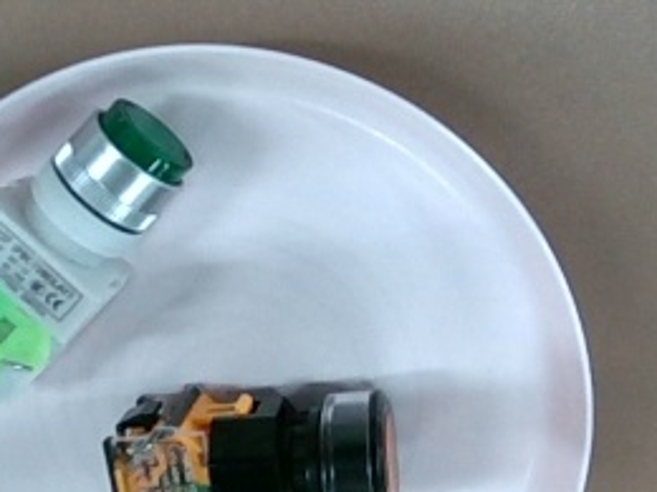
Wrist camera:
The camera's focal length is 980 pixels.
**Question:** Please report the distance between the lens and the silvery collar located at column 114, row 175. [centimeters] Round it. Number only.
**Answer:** 22

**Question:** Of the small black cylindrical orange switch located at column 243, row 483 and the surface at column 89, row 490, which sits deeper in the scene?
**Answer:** surface at column 89, row 490

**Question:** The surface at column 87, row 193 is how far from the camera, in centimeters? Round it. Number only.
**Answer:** 22

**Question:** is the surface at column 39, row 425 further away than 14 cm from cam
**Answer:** yes

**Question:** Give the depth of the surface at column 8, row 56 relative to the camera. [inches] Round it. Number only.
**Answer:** 10

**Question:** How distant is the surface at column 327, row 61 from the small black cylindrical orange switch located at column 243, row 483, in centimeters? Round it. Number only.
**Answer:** 10

